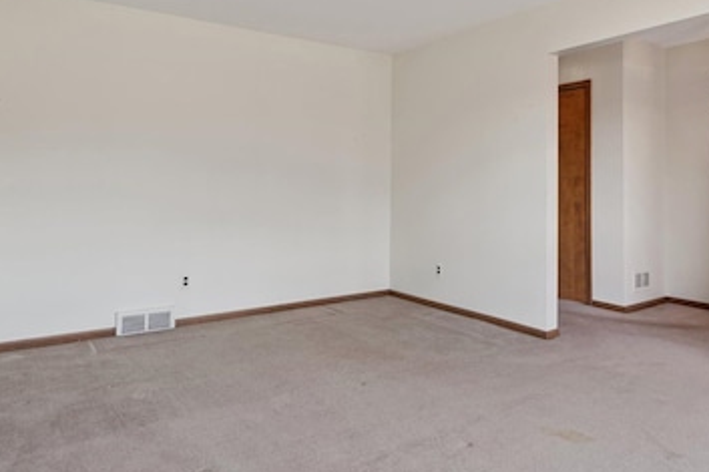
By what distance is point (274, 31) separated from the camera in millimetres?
4708

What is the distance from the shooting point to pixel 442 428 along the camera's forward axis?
262cm

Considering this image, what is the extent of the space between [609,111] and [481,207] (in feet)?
5.36

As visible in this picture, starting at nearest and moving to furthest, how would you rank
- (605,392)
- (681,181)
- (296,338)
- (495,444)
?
1. (495,444)
2. (605,392)
3. (296,338)
4. (681,181)

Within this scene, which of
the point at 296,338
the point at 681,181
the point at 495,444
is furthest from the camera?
the point at 681,181

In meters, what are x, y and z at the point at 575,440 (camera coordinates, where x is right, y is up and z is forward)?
(0.99, -0.89, 2.45)

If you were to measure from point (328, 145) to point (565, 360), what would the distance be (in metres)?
2.87

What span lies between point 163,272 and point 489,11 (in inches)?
129

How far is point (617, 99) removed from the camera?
473 cm

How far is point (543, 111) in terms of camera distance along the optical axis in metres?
3.87

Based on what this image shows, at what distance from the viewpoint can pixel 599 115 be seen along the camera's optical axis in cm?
490

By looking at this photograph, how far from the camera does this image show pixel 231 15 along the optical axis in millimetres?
4282

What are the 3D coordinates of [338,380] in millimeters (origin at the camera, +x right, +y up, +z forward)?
(-77, -822, 3309)

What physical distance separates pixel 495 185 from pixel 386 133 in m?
1.62

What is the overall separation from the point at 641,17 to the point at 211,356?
3.52 m

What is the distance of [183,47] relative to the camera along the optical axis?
4.41 m

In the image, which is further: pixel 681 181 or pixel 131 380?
pixel 681 181

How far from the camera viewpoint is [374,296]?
5597 millimetres

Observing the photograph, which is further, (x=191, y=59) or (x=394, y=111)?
(x=394, y=111)

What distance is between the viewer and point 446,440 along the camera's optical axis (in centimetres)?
250

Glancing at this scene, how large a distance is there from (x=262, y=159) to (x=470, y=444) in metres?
3.17

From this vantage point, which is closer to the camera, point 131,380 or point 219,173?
point 131,380

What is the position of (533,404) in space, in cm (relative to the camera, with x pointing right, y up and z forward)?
(94, -86, 286)
